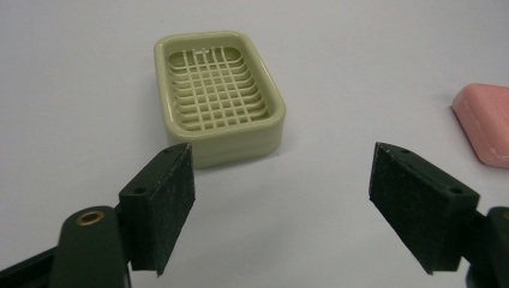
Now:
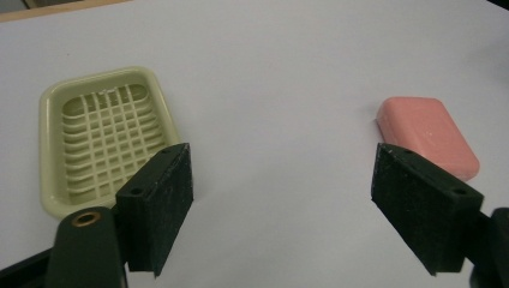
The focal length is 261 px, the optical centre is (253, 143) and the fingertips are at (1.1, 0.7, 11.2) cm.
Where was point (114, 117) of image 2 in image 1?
[212, 73]
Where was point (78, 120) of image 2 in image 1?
[182, 71]
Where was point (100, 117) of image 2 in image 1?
[199, 72]
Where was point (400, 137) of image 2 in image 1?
[483, 119]
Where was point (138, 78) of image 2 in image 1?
[234, 42]
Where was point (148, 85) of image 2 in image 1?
[245, 50]
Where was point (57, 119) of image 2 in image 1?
[166, 66]
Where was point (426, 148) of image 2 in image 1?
out of view
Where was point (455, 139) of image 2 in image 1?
out of view
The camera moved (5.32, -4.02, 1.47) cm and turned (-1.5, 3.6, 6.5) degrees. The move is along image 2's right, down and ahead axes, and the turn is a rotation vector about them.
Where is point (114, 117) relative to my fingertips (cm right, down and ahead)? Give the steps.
In image 1: (212, 73)
Lens distortion: small
Without the rotation = (212, 73) rotated by (1.5, -3.6, -6.5) degrees = (186, 71)
Shift in x = 186 - 114 = 72 px
Pixels from centre = 186 - 253 = -67 px
Depth = (focal length × move right - pixels from centre × move ahead) / shift = (261 × 5.32 - (-67) × 1.47) / 72 = (1388.52 - (-98.49)) / 72 = 1487.01 / 72 = 20.7 cm
Right of the camera = (x - centre x) × depth / focal length = (114 - 253) × 20.7 / 261 = -11.0 cm
Down from the camera = (y - centre y) × depth / focal length = (117 - 143) × 20.7 / 261 = -2.1 cm
Offset = (right, down, depth) - fingertips = (-11.0, -2.1, 20.7) - (1.1, 0.7, 11.2) = (-12.1, -2.8, 9.5) cm
Between the fingers? no
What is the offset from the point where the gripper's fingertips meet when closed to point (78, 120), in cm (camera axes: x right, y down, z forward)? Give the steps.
In image 1: (182, 71)
Lens distortion: small
Without the rotation = (182, 71) rotated by (1.5, -3.6, -6.5) degrees = (155, 72)
Shift in x = 155 - 78 = 77 px
Pixels from centre = 155 - 253 = -98 px
Depth = (focal length × move right - pixels from centre × move ahead) / shift = (261 × 5.32 - (-98) × 1.47) / 77 = (1388.52 - (-144.06)) / 77 = 1532.58 / 77 = 19.9 cm
Right of the camera ≈ -13.5 cm
Down from the camera ≈ -1.8 cm
Offset = (right, down, depth) - fingertips = (-13.5, -1.8, 19.9) - (1.1, 0.7, 11.2) = (-14.6, -2.5, 8.7) cm
Between the fingers? no
